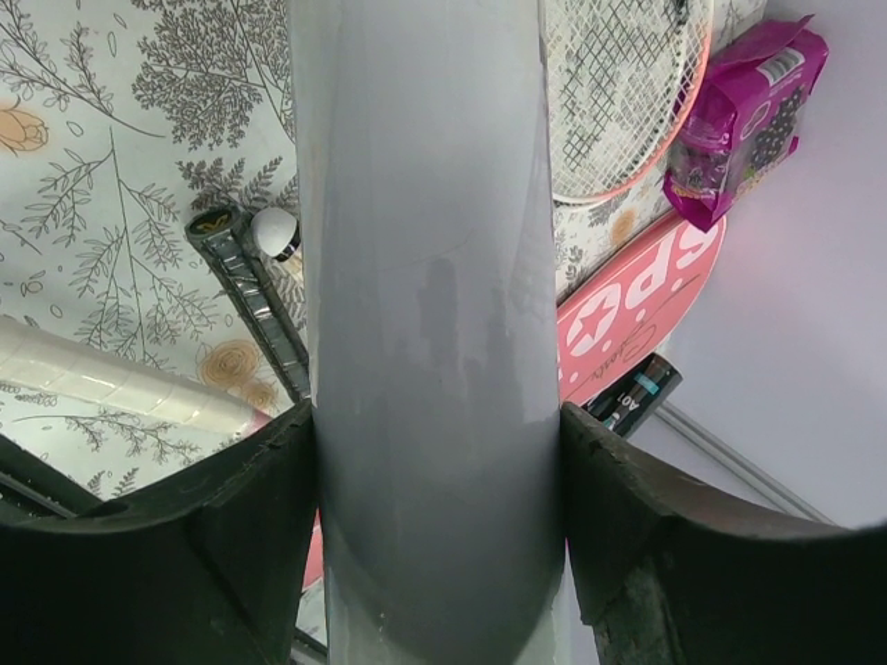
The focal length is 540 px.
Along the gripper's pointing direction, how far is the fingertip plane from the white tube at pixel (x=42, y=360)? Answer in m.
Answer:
Roughly 0.058m.
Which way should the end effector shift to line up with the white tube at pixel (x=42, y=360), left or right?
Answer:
That's left.
